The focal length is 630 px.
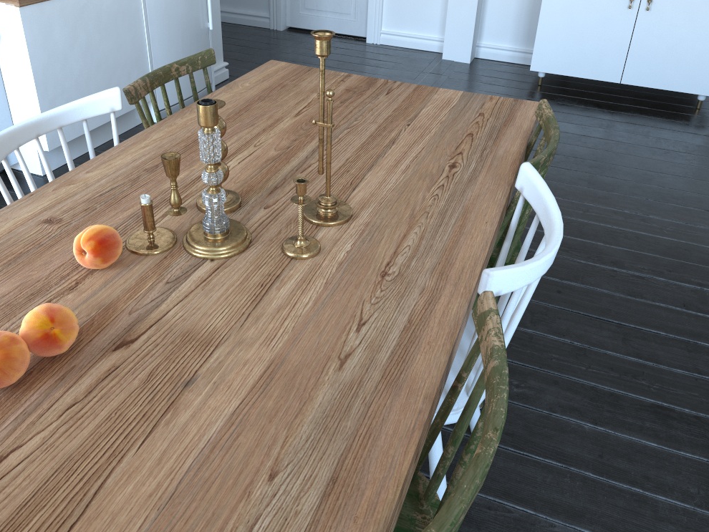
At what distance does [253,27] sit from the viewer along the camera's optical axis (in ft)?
17.9

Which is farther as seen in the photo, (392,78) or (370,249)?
(392,78)

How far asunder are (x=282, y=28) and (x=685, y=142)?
3.40m

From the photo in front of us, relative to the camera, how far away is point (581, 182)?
316 cm

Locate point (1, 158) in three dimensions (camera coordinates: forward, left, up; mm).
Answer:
(1427, 812, 246)

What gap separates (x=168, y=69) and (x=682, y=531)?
1905mm

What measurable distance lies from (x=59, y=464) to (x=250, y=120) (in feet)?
3.94

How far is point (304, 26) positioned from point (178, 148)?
412cm

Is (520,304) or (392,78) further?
(392,78)

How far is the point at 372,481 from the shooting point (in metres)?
0.86

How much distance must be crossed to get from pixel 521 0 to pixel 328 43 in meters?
3.96

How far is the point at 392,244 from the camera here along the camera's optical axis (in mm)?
1323

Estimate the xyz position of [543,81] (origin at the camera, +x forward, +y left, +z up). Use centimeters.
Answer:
(449, -138, 135)

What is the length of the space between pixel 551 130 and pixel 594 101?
2874mm

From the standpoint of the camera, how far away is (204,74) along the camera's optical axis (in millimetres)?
2073

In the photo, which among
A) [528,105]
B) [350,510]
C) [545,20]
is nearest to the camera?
[350,510]

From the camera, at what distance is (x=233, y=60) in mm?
4626

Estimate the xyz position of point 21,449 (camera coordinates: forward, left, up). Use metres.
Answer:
(0.88, 0.45, -0.24)

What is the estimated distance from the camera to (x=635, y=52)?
400cm

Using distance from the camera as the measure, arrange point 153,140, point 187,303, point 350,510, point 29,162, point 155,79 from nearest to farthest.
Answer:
point 350,510 < point 187,303 < point 153,140 < point 155,79 < point 29,162

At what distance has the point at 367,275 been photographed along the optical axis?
48.4 inches

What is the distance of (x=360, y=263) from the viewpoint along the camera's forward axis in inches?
49.8

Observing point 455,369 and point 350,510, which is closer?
point 350,510
